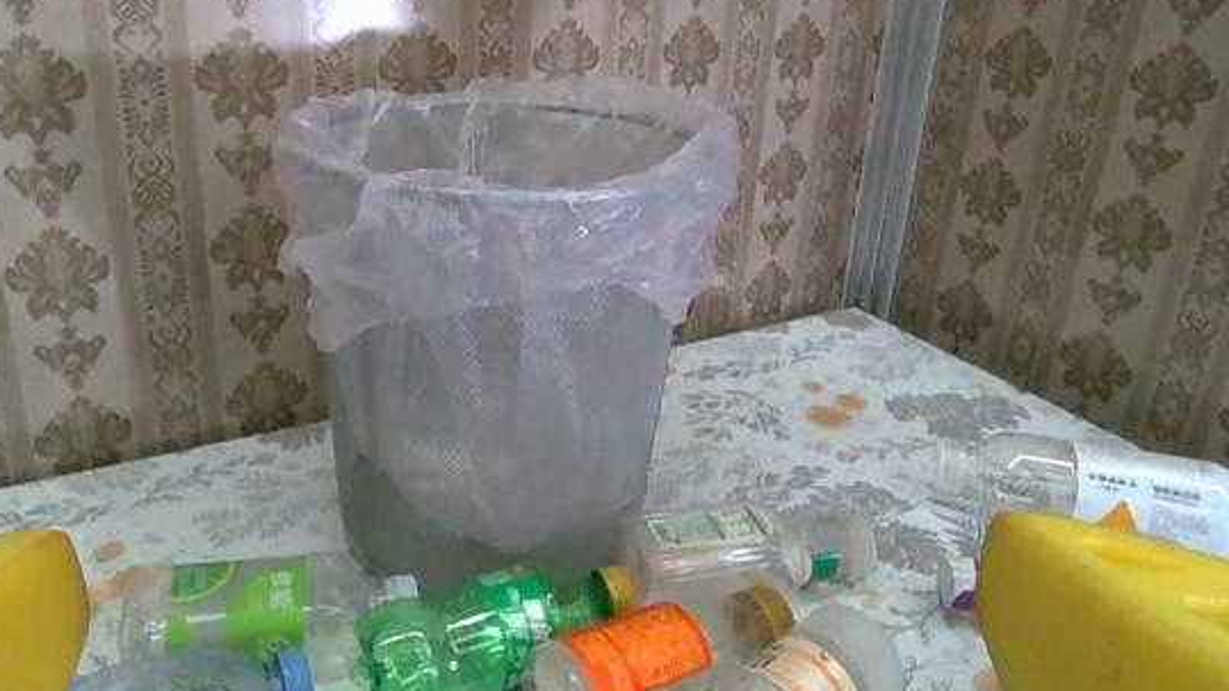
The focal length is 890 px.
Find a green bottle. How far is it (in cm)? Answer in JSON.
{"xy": [436, 655], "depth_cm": 46.2}
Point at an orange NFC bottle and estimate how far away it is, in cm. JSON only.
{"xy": [614, 683], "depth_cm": 43.2}
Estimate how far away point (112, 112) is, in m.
0.624
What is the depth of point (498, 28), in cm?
74.7
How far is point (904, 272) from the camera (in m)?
1.034
